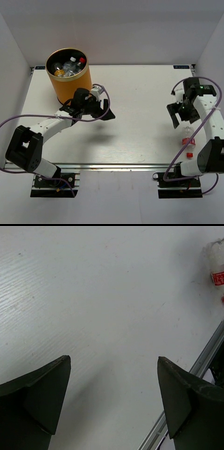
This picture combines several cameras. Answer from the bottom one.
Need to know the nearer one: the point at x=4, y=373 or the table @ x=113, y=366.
point at x=4, y=373
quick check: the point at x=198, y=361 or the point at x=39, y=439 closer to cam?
point at x=39, y=439
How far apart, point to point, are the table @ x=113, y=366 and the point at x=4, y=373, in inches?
5.8
